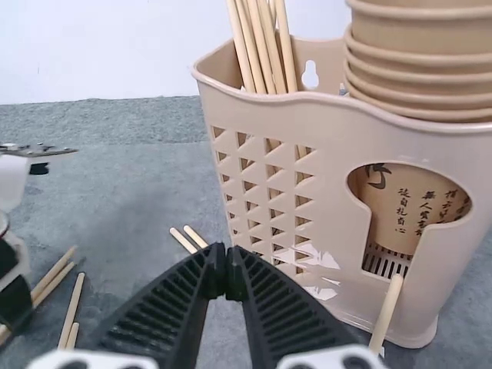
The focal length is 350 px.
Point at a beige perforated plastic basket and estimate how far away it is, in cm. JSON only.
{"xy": [308, 224], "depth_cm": 18.3}
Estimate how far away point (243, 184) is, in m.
0.188
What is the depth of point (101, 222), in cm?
32.5
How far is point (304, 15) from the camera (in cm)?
40.3
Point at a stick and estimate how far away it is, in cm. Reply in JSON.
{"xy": [78, 290], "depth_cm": 27.2}
